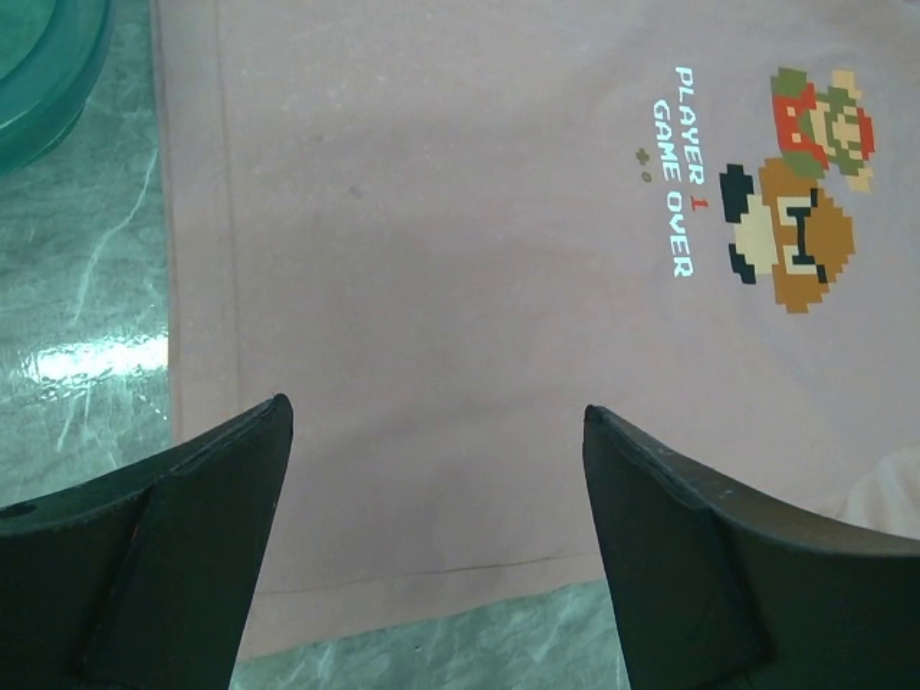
On which side, left or right, of the fingers is the translucent teal plastic bin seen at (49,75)?
(A) left
(B) right
A
Estimate how much forward motion is left before the fingertips come level with the translucent teal plastic bin.
(A) 10.6cm
(B) 34.6cm
(C) 19.1cm
(D) 5.8cm
A
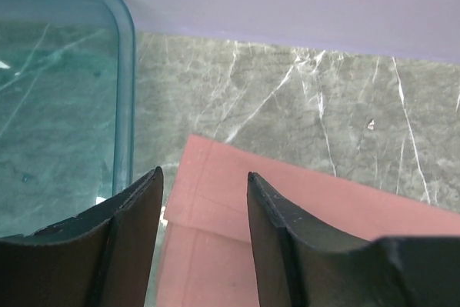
On which side, left or right, of the fingers is the translucent teal plastic bin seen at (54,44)?
(A) right
(B) left
B
Estimate how much forward motion is left before the fingertips come level with the translucent teal plastic bin.
(A) 41.7cm
(B) 22.5cm
(C) 12.2cm
B
